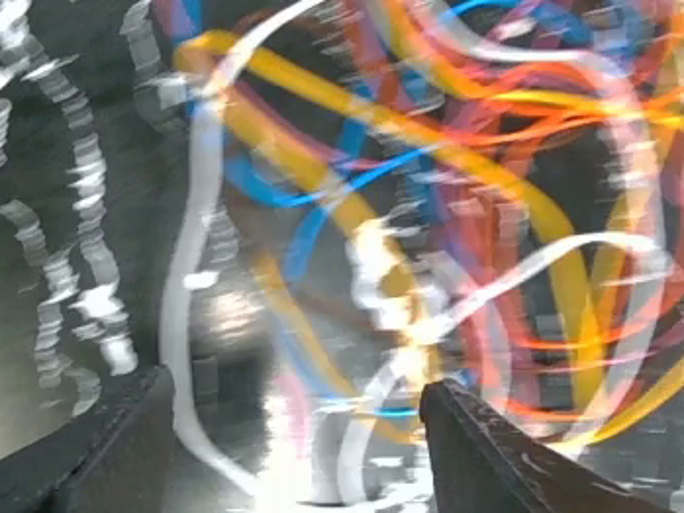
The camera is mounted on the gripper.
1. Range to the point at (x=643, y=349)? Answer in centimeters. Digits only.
27.1
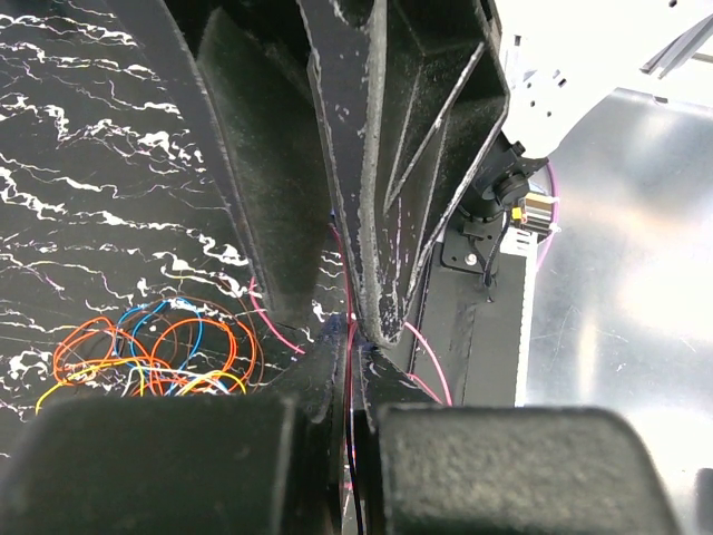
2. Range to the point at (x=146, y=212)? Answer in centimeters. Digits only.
54.3
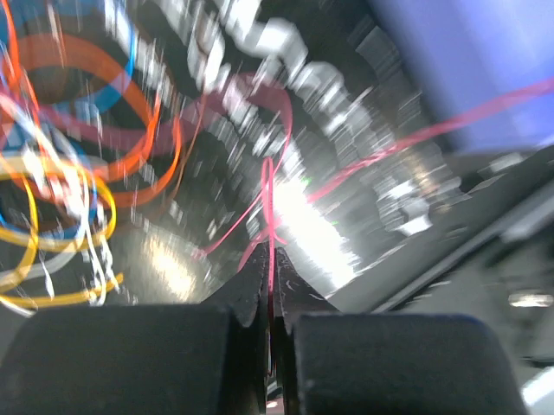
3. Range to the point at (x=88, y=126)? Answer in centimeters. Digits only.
22.4
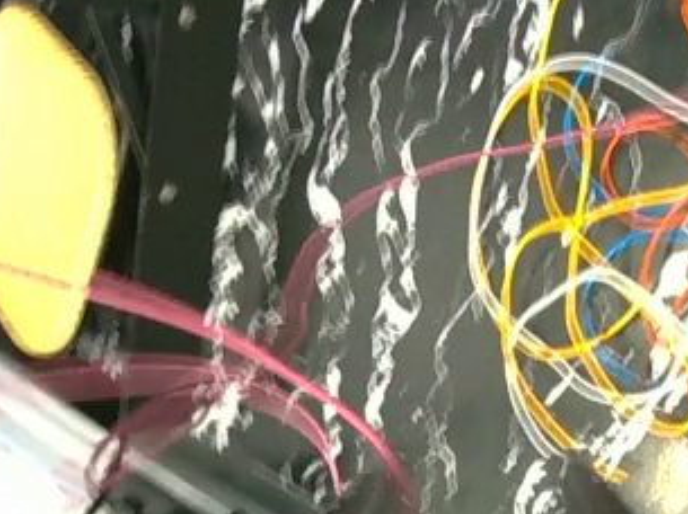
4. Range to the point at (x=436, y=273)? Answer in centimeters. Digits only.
45.6
